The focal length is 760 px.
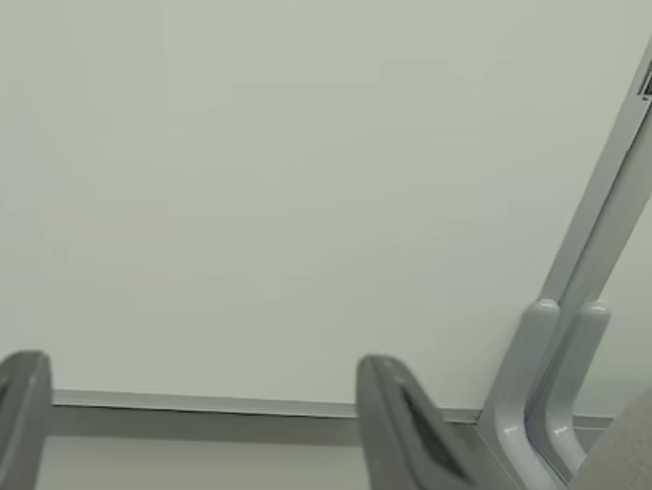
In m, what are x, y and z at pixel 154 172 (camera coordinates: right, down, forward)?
(-0.157, -0.067, 0.695)

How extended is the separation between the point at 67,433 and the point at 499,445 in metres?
0.499

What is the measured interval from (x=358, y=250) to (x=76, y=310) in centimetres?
29.3

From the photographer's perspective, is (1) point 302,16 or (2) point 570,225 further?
(2) point 570,225

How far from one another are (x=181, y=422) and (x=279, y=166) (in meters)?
0.350

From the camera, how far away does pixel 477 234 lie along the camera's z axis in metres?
0.834

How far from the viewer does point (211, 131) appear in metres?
0.696

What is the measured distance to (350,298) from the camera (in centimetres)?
82.2

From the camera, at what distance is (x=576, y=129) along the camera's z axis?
0.815m

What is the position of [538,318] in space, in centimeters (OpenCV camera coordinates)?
(23.3, 8.5, 89.4)

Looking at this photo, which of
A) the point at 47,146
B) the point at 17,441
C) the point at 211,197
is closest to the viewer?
the point at 17,441

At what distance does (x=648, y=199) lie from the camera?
87.6 centimetres

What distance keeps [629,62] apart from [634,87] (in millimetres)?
27

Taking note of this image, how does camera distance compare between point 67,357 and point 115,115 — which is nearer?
point 115,115

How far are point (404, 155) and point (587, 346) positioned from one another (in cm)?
34.8

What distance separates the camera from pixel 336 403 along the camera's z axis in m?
0.877

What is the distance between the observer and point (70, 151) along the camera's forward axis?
661mm

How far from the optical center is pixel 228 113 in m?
0.693

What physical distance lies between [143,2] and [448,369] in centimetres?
52.8

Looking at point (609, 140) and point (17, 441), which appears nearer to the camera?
point (17, 441)

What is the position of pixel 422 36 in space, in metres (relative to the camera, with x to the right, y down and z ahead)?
(0.082, -0.182, 0.721)

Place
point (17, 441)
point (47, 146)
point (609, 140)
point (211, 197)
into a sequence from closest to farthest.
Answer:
point (17, 441)
point (47, 146)
point (211, 197)
point (609, 140)

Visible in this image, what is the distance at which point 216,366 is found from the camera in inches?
31.81
